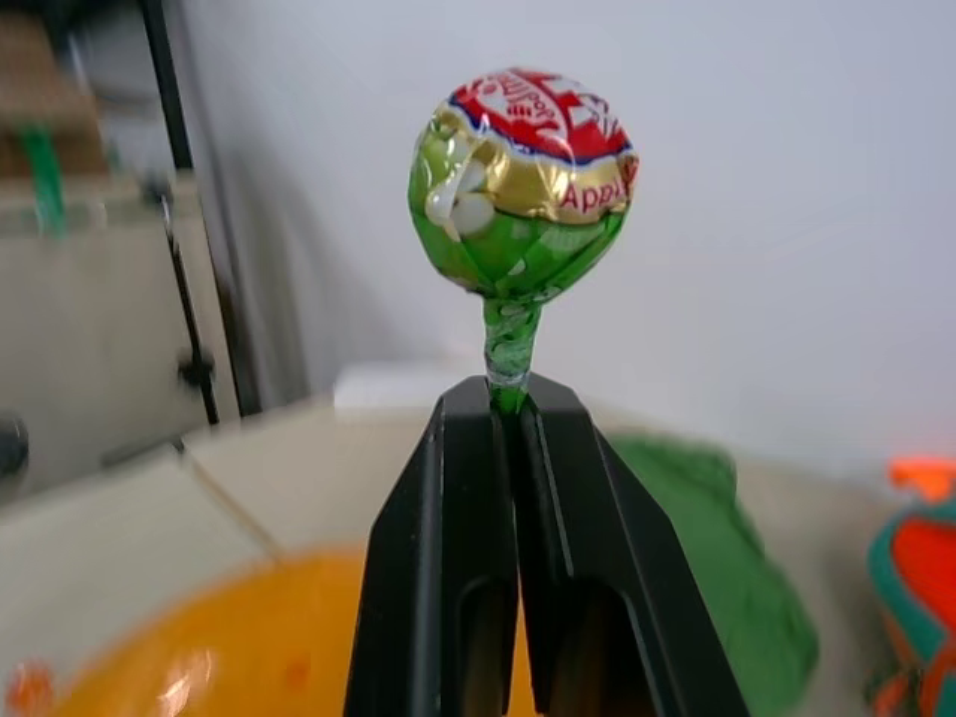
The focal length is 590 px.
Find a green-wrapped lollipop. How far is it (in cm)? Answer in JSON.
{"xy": [520, 182], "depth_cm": 7.1}
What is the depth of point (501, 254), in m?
0.074
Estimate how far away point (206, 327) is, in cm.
101.7
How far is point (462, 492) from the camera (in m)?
0.065
